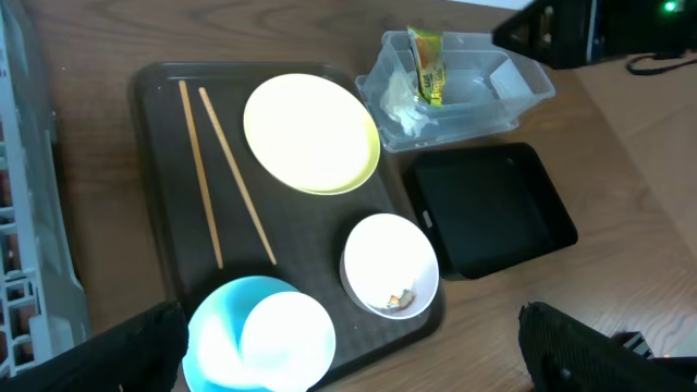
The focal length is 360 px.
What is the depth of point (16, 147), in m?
0.251
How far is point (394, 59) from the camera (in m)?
0.456
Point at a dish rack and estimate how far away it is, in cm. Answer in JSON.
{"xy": [45, 316], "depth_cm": 21.9}
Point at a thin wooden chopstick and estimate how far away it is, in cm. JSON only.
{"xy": [202, 90], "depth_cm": 43.9}
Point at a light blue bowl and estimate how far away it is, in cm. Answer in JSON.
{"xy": [211, 364], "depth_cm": 32.6}
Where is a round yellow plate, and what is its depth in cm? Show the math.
Position in the image: (310, 131)
Endpoints: (247, 102), (375, 166)
Apparent span = sqrt((375 - 247)**2 + (166 - 102)**2) = 143 px
True span ~ 18.5 cm
Distance from the camera = focal length * true span / apparent span = 360 * 18.5 / 143 = 46.6 cm
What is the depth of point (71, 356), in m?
0.062
